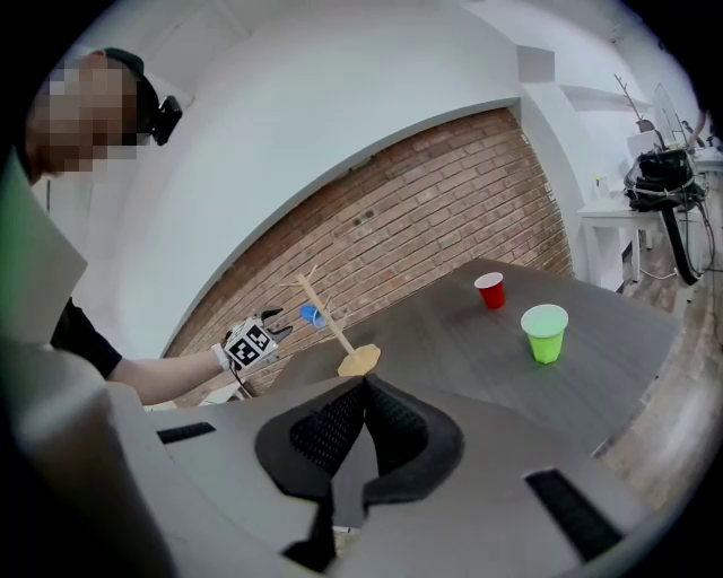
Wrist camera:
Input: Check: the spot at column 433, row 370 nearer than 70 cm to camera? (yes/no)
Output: Yes.
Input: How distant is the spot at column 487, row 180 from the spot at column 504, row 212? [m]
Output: 0.194 m.
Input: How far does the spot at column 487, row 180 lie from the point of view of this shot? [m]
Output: 0.679 m.
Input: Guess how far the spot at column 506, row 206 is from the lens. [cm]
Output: 70.0 cm.
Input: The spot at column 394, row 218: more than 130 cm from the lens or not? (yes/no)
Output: No.
